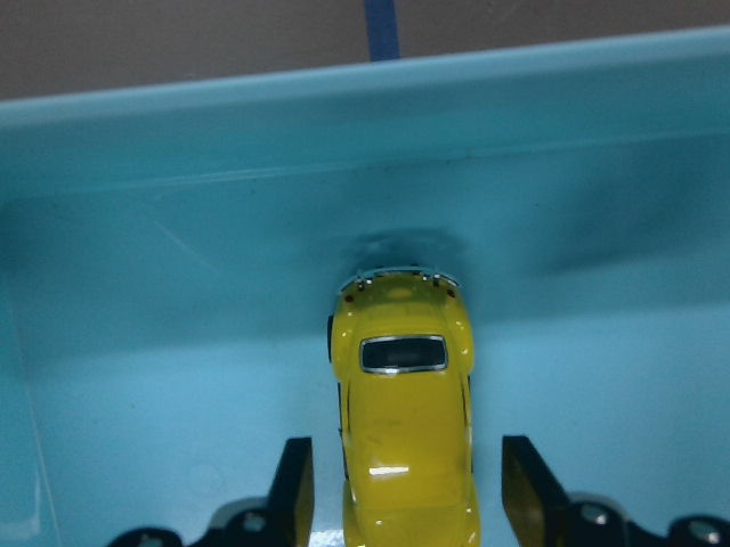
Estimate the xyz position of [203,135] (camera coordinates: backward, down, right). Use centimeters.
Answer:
(-11.2, -2.9, -3.6)

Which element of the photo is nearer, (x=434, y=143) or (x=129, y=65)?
(x=434, y=143)

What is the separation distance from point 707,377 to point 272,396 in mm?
158

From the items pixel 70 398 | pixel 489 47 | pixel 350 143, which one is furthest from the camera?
pixel 70 398

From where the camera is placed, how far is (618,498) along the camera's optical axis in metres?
0.12

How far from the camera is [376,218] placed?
0.595ft

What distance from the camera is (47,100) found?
0.278 feet

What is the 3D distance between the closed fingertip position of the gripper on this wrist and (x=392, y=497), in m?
0.01

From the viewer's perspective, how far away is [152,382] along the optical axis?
0.20 meters

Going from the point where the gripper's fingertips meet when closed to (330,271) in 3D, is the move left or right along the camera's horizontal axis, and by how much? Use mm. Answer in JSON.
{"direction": "left", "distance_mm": 25}

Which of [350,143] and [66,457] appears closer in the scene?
[350,143]

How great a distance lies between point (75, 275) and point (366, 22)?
135 millimetres

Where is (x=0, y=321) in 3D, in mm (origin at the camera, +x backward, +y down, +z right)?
(-188, 19, -133)

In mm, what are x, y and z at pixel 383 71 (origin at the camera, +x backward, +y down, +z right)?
(-82, -31, 2)

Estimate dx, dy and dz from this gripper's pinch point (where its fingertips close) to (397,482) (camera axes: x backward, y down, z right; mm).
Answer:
(-1, 5, -3)

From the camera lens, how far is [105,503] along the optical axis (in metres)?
0.20

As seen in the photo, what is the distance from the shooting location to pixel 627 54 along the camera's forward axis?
81 millimetres

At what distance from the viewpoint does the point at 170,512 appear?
20.4cm

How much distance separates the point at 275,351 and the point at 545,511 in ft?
0.36

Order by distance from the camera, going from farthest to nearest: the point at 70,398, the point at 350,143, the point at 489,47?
the point at 70,398 → the point at 489,47 → the point at 350,143

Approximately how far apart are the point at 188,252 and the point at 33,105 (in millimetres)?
104

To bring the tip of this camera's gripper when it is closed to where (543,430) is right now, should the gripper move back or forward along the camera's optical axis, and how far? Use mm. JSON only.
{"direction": "forward", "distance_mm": 34}

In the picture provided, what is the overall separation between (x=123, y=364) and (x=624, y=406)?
0.18 m

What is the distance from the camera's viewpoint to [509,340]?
0.618 feet

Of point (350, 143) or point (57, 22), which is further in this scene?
point (57, 22)

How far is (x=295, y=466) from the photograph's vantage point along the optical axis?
13.2cm

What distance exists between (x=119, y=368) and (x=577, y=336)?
168 mm
